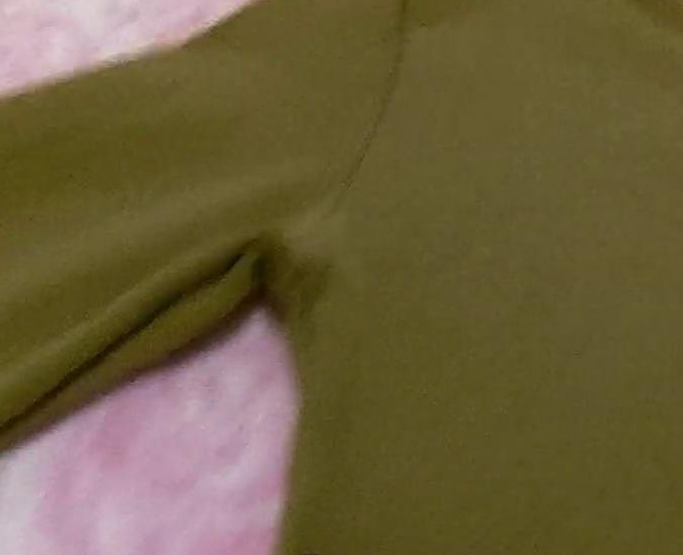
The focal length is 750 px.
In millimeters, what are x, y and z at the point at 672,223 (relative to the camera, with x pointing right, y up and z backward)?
(97, 19, -208)

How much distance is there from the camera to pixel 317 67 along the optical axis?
242mm

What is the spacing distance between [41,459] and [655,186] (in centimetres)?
18.8

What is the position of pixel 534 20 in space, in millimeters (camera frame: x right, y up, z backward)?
(73, 102, -275)

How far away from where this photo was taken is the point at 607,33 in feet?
0.906

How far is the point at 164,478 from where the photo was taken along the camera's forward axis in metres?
0.160

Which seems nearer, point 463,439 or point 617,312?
point 463,439

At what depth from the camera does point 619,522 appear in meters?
0.146

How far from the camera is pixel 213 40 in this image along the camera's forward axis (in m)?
0.253

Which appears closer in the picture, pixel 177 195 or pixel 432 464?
pixel 432 464

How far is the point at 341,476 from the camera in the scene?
0.497ft

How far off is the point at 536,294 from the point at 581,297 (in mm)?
12

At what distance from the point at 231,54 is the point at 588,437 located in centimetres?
16.6

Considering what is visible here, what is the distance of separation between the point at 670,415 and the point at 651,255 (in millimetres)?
52

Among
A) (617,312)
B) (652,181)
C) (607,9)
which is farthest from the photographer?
(607,9)

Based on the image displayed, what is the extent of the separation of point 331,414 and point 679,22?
0.242 m

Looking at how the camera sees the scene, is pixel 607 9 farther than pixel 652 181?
Yes

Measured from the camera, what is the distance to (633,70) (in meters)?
0.261

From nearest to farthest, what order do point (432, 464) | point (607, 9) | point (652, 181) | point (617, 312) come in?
point (432, 464) → point (617, 312) → point (652, 181) → point (607, 9)

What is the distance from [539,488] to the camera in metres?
0.151

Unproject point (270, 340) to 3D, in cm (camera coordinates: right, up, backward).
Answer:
(-1.8, -1.5, -18.4)

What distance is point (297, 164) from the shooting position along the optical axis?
0.212m

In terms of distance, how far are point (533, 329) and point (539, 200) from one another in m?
0.046
